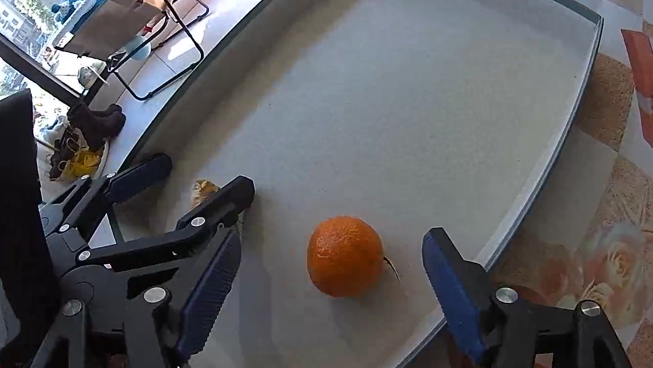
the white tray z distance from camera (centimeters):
18
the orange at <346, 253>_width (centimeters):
3
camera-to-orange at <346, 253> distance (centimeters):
12
